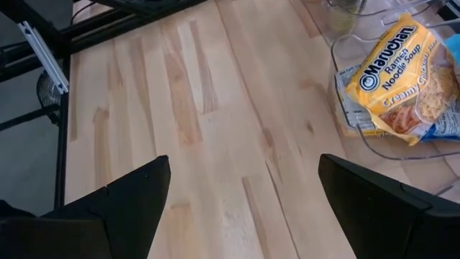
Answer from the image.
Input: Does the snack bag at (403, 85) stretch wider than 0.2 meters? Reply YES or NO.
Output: NO.
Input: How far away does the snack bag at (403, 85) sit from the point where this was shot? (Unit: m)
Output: 0.267
